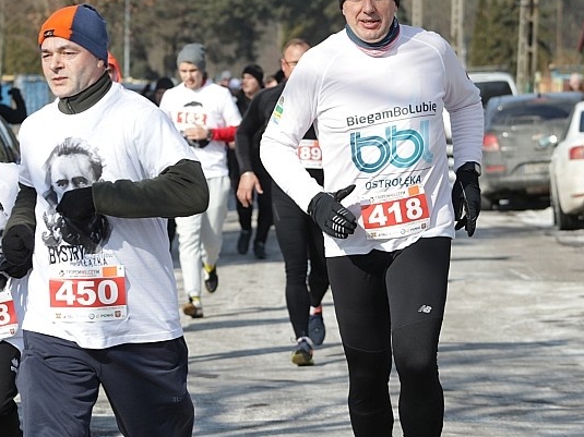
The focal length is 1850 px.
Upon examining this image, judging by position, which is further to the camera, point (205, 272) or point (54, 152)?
point (205, 272)

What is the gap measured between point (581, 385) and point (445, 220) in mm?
4557

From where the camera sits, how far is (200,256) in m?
14.0

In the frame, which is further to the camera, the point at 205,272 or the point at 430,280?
the point at 205,272

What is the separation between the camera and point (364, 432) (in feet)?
21.8

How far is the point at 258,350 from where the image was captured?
1258 cm

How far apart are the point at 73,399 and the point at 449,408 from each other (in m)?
5.02

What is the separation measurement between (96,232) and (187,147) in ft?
1.21

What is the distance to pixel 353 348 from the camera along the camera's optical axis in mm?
6587

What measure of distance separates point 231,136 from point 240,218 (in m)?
6.66

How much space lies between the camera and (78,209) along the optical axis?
523 cm

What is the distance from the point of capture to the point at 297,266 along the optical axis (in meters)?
11.5

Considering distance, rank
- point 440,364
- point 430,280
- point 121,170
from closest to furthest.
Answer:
1. point 121,170
2. point 430,280
3. point 440,364

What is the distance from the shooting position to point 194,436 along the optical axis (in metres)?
9.26

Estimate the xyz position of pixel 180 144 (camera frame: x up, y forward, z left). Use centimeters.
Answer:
(22, 543, 33)

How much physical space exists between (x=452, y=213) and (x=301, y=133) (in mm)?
624

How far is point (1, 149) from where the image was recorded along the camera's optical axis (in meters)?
15.1

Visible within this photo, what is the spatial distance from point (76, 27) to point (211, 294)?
1101cm

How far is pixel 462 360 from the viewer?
39.5 feet

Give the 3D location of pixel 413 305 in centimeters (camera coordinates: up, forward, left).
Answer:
(-30, 643, -42)

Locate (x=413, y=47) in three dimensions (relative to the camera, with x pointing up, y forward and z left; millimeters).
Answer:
(615, 6681, -434)

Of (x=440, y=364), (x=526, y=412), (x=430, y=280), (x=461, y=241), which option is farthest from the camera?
(x=461, y=241)

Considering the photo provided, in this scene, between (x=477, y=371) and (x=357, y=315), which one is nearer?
(x=357, y=315)
